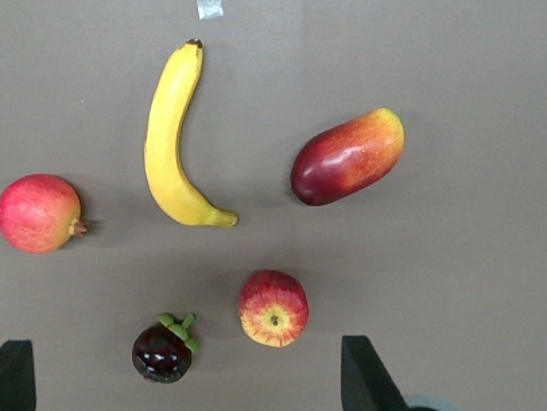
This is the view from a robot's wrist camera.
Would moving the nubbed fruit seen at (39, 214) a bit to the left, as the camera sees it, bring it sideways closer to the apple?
no
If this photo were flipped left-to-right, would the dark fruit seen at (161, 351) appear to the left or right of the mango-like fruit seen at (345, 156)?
right
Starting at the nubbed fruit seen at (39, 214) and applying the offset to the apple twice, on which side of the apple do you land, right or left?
right
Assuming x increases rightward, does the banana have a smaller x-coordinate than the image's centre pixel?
yes
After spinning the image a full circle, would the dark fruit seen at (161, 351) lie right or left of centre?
left
